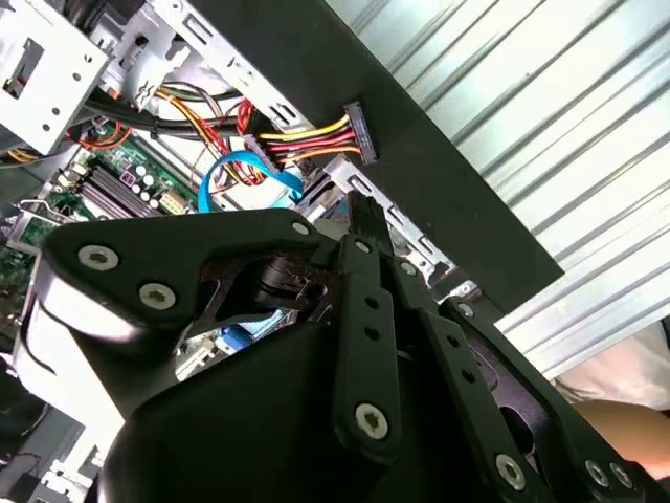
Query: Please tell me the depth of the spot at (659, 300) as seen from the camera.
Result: ~0.403 m.
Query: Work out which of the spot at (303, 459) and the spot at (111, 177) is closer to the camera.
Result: The spot at (303, 459).
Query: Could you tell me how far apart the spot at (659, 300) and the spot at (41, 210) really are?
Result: ~0.582 m.
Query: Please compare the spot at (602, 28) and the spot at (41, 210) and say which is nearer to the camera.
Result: The spot at (602, 28).
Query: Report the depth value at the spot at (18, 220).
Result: ~0.350 m.
